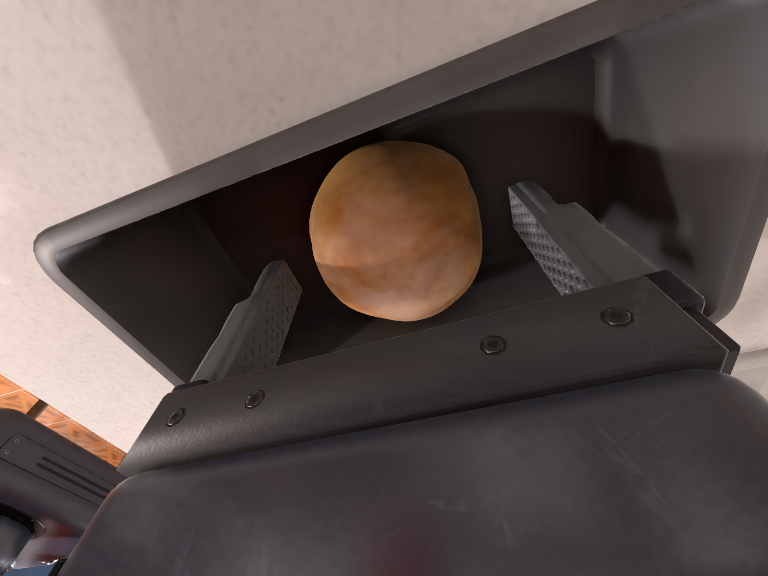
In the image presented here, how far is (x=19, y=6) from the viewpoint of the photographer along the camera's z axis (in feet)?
0.435

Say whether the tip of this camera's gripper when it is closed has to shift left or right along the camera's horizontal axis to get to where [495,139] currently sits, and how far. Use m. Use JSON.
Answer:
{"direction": "right", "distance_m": 0.049}

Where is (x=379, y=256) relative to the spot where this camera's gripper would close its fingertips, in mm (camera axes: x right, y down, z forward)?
(-7, 8, -21)

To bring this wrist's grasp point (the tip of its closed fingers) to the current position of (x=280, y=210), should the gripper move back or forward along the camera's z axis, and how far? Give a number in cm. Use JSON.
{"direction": "forward", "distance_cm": 2.7}

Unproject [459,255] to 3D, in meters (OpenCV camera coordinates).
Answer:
(0.032, -0.014, 0.139)

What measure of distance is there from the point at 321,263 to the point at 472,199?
0.237ft

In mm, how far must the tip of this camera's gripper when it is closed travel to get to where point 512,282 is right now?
75

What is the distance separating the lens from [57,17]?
0.135 meters

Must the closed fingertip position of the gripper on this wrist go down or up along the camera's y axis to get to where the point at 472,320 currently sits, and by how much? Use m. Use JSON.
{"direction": "down", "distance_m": 0.028}

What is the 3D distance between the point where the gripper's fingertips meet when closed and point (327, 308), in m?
0.085

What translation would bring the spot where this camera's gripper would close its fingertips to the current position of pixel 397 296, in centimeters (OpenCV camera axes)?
(0.1, 2.5, -0.9)

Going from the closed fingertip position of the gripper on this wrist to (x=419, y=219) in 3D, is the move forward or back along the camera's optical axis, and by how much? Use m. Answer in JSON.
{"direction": "back", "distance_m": 0.025}

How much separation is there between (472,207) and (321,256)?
0.068 meters

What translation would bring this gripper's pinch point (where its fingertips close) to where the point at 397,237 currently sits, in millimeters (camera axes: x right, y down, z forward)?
(0, 1, -24)

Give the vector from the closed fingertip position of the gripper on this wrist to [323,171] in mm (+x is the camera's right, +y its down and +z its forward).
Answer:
(-36, -38, 14)

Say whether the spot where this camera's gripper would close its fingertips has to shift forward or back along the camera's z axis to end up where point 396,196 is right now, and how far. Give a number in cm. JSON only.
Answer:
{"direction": "back", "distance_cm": 2.7}

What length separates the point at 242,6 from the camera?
0.132 meters

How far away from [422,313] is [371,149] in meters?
0.076

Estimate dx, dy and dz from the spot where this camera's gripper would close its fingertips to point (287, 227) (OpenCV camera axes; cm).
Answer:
(-6.0, -1.3, 3.3)

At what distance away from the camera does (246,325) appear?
0.401 feet
